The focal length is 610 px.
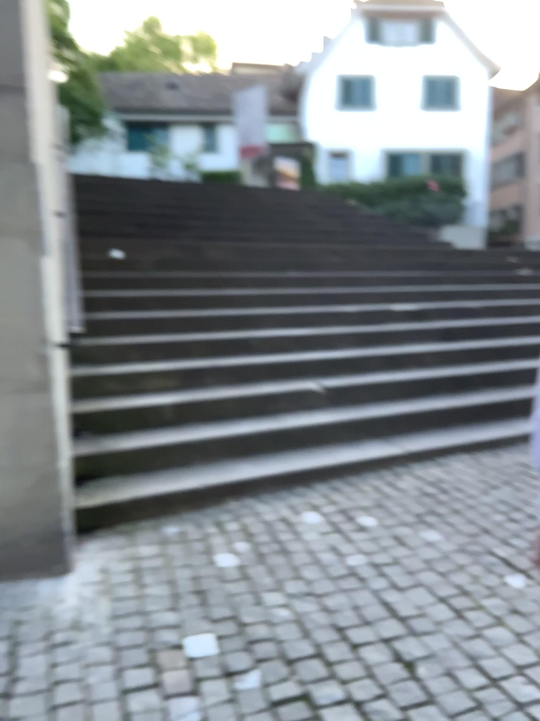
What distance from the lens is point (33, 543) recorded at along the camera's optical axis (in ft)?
8.08

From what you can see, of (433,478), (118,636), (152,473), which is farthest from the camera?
(433,478)

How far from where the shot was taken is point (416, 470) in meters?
3.65

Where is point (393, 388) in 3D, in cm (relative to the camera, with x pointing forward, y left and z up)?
(454, -93, -27)

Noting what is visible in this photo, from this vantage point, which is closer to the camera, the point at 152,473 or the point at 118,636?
the point at 118,636

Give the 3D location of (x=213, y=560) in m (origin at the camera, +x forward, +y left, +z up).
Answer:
(2.60, 0.24, -0.89)

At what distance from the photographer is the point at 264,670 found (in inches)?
75.6

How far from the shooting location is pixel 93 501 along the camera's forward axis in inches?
117

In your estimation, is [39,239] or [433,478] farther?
[433,478]

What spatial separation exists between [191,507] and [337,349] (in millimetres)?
2192

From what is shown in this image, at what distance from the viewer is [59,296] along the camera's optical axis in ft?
8.06

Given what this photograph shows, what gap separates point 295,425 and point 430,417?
1042 mm

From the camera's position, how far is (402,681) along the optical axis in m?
1.88

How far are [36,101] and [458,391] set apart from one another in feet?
11.6

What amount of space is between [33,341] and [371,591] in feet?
5.39

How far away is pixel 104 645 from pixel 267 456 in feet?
5.32

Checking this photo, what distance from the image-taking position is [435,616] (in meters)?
2.21

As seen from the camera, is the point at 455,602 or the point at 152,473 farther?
the point at 152,473

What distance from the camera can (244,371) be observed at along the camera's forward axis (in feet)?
14.1

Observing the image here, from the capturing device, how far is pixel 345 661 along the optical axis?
197 cm

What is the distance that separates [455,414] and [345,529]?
1828 millimetres

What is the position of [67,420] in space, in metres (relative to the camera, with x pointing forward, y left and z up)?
(2.53, 0.84, -0.28)

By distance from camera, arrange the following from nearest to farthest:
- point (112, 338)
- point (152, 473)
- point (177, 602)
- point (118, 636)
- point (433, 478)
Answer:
1. point (118, 636)
2. point (177, 602)
3. point (152, 473)
4. point (433, 478)
5. point (112, 338)
